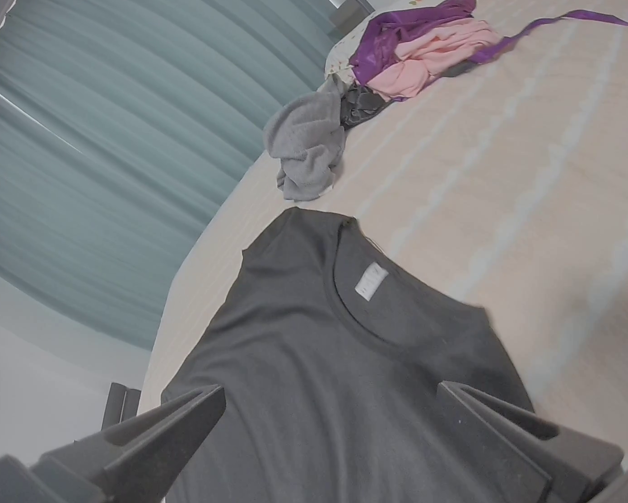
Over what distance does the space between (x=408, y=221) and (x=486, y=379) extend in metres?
0.150

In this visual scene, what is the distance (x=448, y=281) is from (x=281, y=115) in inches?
16.03

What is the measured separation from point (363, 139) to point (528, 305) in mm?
352

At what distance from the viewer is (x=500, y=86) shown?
0.197 meters

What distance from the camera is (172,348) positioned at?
63.2 centimetres

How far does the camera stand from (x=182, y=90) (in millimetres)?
1160

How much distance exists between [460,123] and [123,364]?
2944mm

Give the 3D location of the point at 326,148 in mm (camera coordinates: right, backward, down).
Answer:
(19, -366, -166)

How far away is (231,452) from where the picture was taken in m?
0.210

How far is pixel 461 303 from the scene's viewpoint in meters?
0.137

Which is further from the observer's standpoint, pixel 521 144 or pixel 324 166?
pixel 324 166

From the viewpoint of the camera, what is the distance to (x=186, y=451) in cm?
5.6

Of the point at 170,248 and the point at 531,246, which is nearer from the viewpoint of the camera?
the point at 531,246

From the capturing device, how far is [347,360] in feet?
0.581

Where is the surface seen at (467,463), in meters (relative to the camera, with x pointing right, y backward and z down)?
(0.082, -0.080, 0.113)

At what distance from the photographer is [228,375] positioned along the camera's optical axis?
295 millimetres

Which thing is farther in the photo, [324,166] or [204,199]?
[204,199]

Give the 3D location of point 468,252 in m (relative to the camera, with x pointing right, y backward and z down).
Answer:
(0.114, -0.152, -0.001)

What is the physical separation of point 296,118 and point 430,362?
0.423 m

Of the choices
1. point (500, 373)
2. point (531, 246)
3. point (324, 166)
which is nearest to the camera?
point (500, 373)

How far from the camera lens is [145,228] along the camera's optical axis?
1506 millimetres

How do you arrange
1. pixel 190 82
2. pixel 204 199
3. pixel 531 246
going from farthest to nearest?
1. pixel 204 199
2. pixel 190 82
3. pixel 531 246

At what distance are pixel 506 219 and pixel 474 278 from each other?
0.052m
